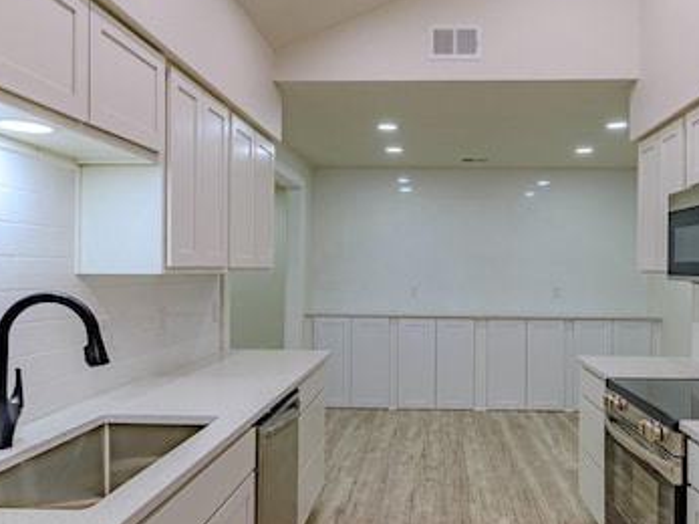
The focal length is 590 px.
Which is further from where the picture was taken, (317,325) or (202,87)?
(317,325)

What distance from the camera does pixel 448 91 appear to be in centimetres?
352

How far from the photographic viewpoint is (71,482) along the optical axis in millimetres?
1926

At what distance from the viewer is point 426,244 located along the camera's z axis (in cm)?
619

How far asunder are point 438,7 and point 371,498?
2.95 m

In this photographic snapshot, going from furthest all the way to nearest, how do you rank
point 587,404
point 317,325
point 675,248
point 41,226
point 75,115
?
point 317,325 → point 587,404 → point 675,248 → point 41,226 → point 75,115

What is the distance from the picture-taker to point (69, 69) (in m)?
1.68

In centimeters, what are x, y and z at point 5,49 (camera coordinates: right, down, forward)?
(-75, -47, 142)

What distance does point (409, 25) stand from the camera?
337 centimetres

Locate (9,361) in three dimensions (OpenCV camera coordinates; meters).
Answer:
(-1.00, 0.30, 1.88)

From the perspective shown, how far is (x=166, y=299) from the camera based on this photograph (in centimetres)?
291

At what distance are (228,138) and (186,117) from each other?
0.49 meters

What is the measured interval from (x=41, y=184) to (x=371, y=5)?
6.85ft

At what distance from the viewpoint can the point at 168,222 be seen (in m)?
2.28

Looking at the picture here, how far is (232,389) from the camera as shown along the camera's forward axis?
2.43 m

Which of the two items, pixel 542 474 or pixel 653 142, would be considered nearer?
pixel 653 142

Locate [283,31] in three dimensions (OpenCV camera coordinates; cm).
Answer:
(-35, -129, 339)

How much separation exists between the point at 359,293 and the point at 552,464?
2.80 meters

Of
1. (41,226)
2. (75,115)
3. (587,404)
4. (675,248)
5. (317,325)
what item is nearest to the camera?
(75,115)

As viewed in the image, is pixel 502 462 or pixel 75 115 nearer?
pixel 75 115

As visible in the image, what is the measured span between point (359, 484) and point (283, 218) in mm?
2958

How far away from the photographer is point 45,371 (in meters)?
2.05

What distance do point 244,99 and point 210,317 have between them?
4.02 ft
